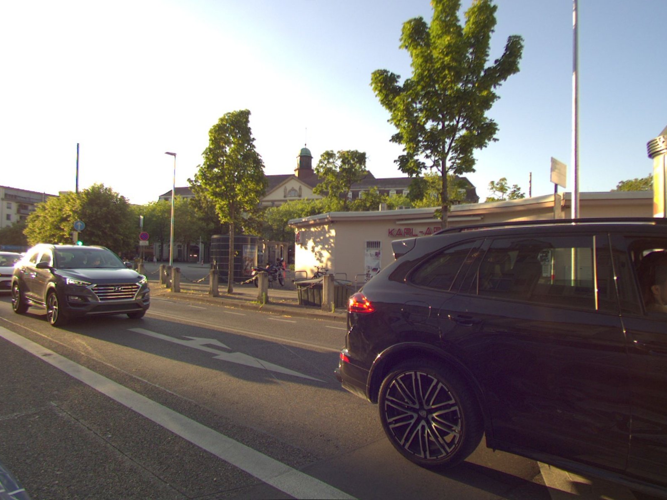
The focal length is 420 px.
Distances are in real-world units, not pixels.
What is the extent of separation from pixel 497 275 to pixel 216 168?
45.3 ft

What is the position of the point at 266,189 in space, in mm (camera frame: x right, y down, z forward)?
(-2822, -2444, 17245)

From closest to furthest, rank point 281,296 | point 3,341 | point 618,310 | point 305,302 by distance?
point 618,310
point 3,341
point 305,302
point 281,296

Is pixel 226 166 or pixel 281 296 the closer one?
pixel 226 166

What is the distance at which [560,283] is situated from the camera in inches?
100

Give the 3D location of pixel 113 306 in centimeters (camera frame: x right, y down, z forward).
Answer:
(-452, 112, 832)

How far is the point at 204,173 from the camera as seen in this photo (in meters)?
15.9

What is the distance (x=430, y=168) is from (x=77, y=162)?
1370 inches

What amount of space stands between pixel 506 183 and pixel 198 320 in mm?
41538

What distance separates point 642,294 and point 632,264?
185mm

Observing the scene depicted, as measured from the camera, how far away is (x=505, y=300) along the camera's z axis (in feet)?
9.11

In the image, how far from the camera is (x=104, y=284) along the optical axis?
832 cm

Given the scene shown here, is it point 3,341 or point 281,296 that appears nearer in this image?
point 3,341

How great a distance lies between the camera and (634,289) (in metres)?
2.69

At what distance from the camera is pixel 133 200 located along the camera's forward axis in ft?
116

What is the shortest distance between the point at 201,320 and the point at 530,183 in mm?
41274

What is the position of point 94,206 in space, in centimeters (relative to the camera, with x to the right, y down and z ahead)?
(-1974, -347, 3326)

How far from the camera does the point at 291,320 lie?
11449 mm

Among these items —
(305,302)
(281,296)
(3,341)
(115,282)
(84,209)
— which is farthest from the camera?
(84,209)

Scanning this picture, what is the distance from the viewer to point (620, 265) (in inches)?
108

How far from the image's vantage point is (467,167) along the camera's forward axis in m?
10.7

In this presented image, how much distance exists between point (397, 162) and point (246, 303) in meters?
6.99

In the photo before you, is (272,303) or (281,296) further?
(281,296)
